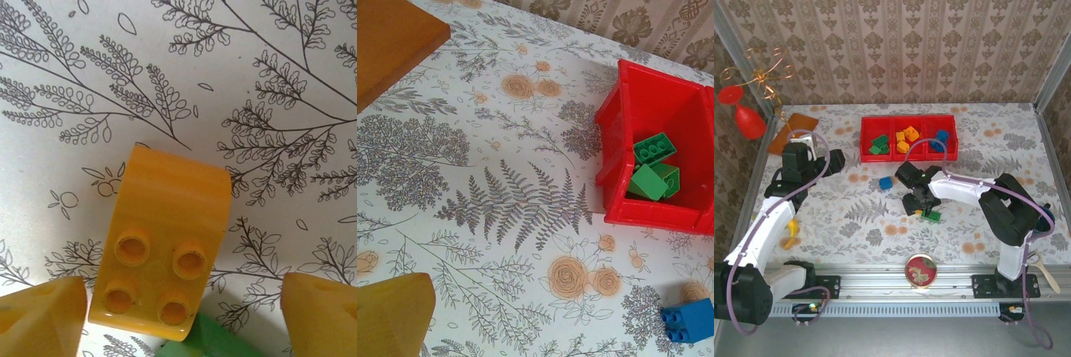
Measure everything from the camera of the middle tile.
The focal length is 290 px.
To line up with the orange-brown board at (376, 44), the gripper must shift left.
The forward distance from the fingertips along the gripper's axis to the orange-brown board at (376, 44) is 27cm.
